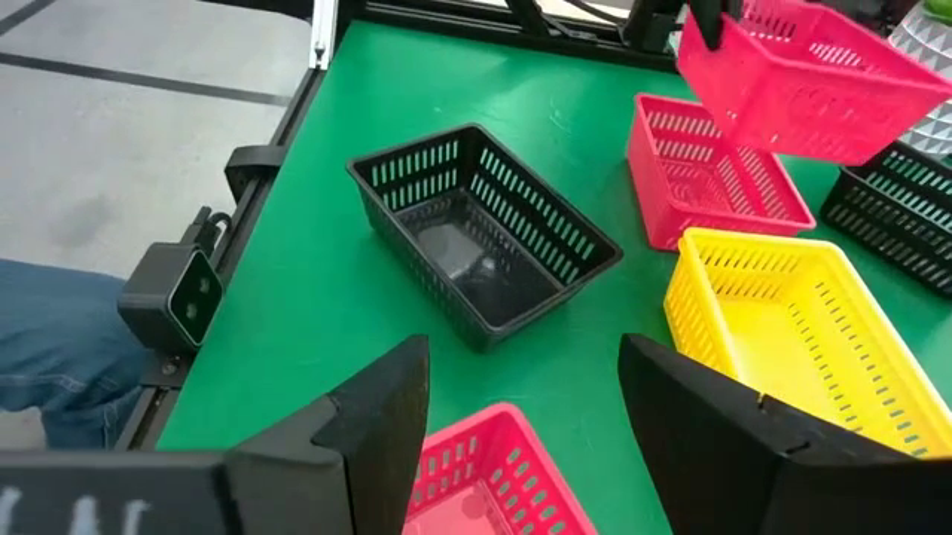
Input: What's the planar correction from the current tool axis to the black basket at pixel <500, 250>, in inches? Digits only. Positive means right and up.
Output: (0.2, -2.1)
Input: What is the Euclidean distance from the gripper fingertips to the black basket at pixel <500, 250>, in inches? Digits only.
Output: 9.5
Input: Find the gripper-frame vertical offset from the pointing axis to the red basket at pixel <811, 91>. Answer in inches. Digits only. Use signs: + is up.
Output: 2.2
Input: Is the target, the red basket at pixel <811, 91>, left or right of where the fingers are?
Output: right
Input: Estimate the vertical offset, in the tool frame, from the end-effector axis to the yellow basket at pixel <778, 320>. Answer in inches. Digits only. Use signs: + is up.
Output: -3.7
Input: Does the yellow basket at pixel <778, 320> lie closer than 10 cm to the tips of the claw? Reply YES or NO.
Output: NO
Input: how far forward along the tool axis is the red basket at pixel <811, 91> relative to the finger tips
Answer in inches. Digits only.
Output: 7.7
